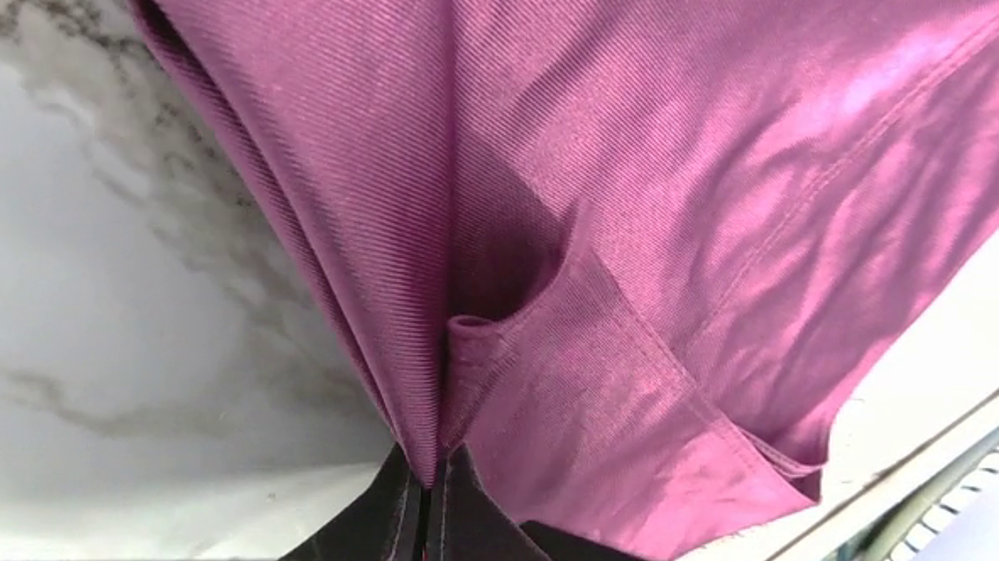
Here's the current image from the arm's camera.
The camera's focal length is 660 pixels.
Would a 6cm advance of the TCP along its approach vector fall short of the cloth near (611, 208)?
No.

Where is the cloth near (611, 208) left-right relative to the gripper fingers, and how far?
With respect to the gripper tips, the lateral displacement of the cloth near (611, 208) is 3.8cm right.

